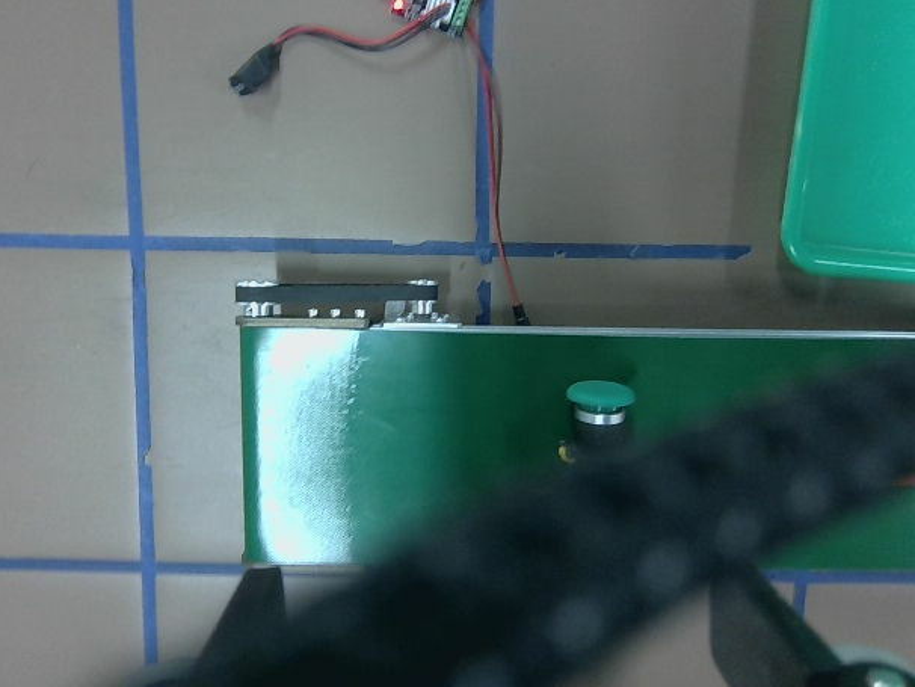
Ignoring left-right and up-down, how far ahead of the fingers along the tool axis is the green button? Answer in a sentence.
Projected onto the approach axis, the distance from the fingertips to the green button comes to 24.7cm.
